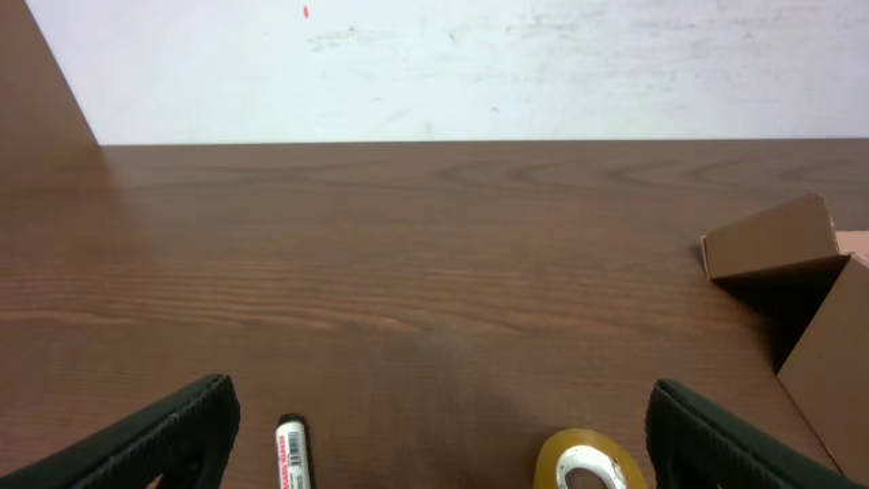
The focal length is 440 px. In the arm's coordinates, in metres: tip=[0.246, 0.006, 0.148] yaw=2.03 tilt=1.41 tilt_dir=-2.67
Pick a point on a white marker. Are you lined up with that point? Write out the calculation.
White marker: pixel (291, 455)
Spot straight below the gripper: below the picture
Gap right in the picture ≈ -0.084 m
Gap up in the picture ≈ 0.071 m
Picture right, in the arm's axes = (cos(yaw), sin(yaw)) = (cos(2.03), sin(2.03)) = (-0.443, 0.896)
Picture up, in the arm's axes = (-sin(yaw), cos(yaw)) = (-0.896, -0.443)
Move = gap right × picture right + gap up × picture up = -0.084 × (-0.443, 0.896) + 0.071 × (-0.896, -0.443) = (-0.026, -0.107) m
New position = tip + move = (0.246, 0.006) + (-0.026, -0.107) = (0.220, -0.101) m
Length of the move = √((-0.026)² + (-0.107)²) = 0.110 m
Lined up (within 0.02 m)? 0.110 ≥ 0.02, so no
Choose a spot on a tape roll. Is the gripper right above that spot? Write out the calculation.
Tape roll: pixel (585, 463)
Spot straight below the gripper: below the picture
Gap right in the picture ≈ 0.072 m
Gap up in the picture ≈ 0.062 m
Picture right, in the arm's axes = (cos(yaw), sin(yaw)) = (cos(2.03), sin(2.03)) = (-0.443, 0.896)
Picture up, in the arm's axes = (-sin(yaw), cos(yaw)) = (-0.896, -0.443)
Move = gap right × picture right + gap up × picture up = 0.072 × (-0.443, 0.896) + 0.062 × (-0.896, -0.443) = (-0.087, 0.037) m
New position = tip + move = (0.246, 0.006) + (-0.087, 0.037) = (0.159, 0.043) m
Length of the move = √((-0.087)² + 0.037²) = 0.095 m
Lined up (within 0.02 m)? 0.095 ≥ 0.02, so no
